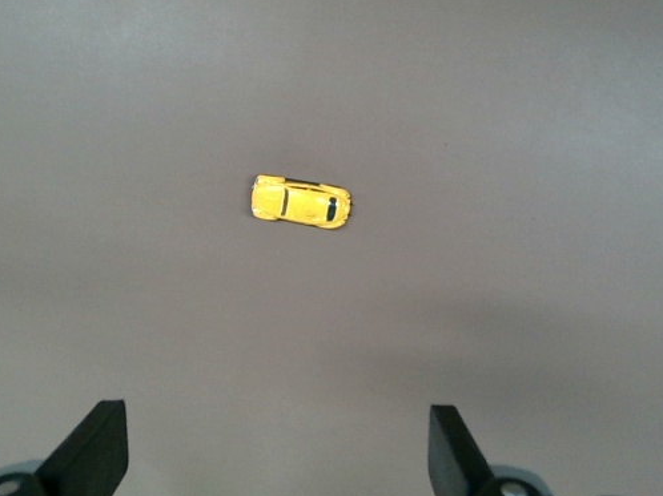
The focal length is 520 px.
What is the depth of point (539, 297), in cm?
58.6
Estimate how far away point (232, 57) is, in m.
0.55
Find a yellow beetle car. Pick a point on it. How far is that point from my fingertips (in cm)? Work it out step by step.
Where the fingertips would meet: pixel (282, 415), depth ≈ 16.4 cm
Yellow beetle car: pixel (278, 198), depth ≈ 54.5 cm
Forward = object depth − fingertip depth = 54.5 − 16.4 = 38.1 cm
Right of the fingertips ≈ -2.9 cm
Down from the fingertips ≈ -9.1 cm
Total distance = √(forward² + right² + down²) = √(38.1² + (-2.9)² + (-9.1)²) = 39.3 cm
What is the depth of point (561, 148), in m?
0.56
